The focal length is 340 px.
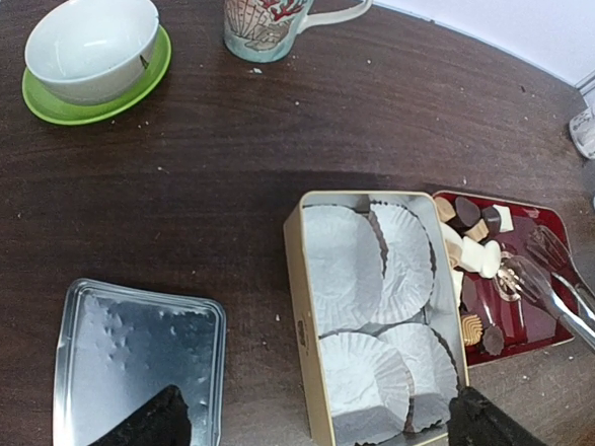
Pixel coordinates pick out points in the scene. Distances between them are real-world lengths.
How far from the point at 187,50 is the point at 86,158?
15.1 cm

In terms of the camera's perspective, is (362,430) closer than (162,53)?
Yes

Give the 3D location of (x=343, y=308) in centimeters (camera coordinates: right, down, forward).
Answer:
(3.6, 6.7, 26.0)

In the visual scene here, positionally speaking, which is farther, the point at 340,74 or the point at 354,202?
the point at 340,74

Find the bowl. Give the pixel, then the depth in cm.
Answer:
(89, 41), 25.0 cm

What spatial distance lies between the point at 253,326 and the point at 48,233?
0.180 metres

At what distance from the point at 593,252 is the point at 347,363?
446 mm

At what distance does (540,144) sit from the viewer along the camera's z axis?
42.2cm

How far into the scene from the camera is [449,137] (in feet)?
1.186

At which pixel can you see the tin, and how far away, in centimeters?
(299,335), 24.1 centimeters

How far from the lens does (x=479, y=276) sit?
306 millimetres

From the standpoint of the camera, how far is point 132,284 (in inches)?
9.02

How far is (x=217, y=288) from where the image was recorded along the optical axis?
0.805ft

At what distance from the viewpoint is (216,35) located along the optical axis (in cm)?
32.6

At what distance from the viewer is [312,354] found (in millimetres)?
213

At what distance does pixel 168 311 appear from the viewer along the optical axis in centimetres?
22.9

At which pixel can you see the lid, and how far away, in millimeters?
(135,355), 212 millimeters

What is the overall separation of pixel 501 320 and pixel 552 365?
11.5 centimetres

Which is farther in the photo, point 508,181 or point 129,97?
point 508,181

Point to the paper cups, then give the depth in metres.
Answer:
(343, 269), 0.274 metres

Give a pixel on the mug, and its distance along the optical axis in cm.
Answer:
(272, 10), 25.6 cm

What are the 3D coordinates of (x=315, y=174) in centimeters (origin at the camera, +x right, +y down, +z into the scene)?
(1.6, -4.2, 29.8)
